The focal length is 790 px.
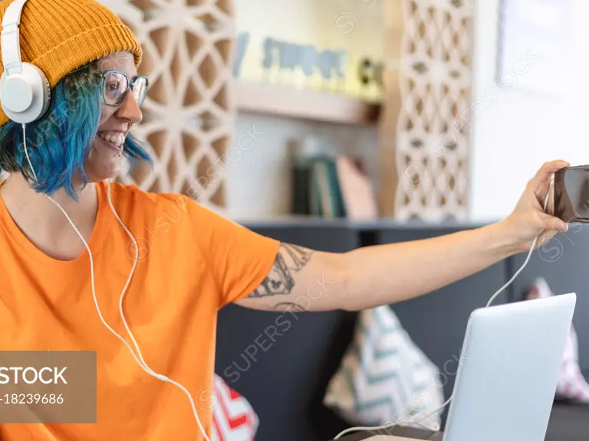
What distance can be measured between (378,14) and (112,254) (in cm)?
219

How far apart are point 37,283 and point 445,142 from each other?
216cm

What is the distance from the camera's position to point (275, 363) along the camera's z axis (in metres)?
2.02

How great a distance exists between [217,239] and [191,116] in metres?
0.85

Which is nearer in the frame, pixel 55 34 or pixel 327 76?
pixel 55 34

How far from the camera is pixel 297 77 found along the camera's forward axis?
2825 mm

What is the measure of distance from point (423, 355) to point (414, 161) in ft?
2.64

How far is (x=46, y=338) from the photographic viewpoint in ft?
3.75

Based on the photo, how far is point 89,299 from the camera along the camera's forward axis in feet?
3.91

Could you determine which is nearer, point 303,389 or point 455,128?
point 303,389

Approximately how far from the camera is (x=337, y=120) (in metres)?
2.78

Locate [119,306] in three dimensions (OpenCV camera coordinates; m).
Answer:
(-0.27, 0.13, 1.20)

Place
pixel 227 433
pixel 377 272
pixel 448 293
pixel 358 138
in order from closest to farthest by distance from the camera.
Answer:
pixel 377 272
pixel 227 433
pixel 448 293
pixel 358 138

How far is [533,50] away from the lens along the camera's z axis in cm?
348

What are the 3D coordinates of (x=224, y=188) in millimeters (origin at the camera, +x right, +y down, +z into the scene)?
(-191, -86, 2136)

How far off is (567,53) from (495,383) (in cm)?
316

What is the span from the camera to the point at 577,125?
3904 mm

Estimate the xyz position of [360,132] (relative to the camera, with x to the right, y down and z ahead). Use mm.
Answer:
(256, -343, 3094)

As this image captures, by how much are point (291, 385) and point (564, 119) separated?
92.2 inches

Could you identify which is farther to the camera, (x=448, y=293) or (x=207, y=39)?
(x=448, y=293)

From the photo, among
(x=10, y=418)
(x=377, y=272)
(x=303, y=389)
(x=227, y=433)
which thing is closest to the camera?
(x=10, y=418)

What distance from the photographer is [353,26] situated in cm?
304

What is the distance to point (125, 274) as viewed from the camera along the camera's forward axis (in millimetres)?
1232
